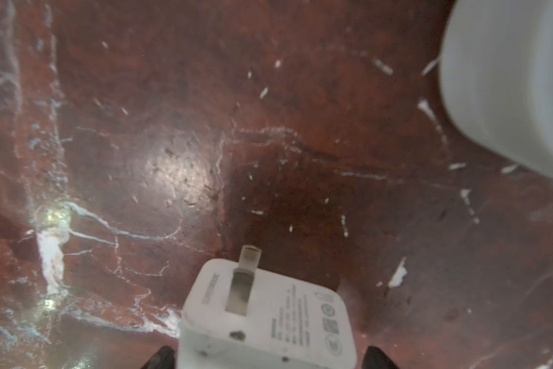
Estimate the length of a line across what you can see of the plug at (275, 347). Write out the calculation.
Actual size ≈ 5.4 cm
Edges: (179, 334), (356, 358)
Apparent size = √((356 - 179)² + (358 - 334)²) = 179 px
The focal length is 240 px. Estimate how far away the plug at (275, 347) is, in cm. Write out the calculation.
Distance = focal length · actual size / apparent size = 240 · 5.4 / 179 = 7.2 cm
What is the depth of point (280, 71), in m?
0.07
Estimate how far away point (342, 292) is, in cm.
9.7
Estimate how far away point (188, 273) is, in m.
0.10
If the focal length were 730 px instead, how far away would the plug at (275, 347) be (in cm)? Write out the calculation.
Distance = focal length · actual size / apparent size = 730 · 5.4 / 179 = 22.0 cm
